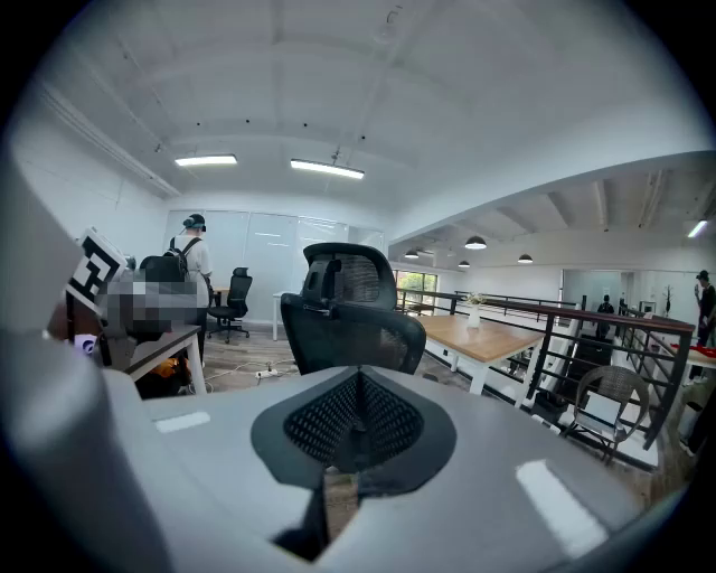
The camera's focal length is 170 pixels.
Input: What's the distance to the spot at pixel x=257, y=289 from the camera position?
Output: 327.3 centimeters
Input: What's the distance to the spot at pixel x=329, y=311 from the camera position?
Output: 39.7 centimeters
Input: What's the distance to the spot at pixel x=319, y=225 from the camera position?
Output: 366.5 centimeters
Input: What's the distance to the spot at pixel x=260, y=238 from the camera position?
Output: 326.7 centimeters
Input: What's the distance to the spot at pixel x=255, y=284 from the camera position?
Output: 325.9 centimeters
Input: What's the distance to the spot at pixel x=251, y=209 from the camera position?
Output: 317.3 centimeters
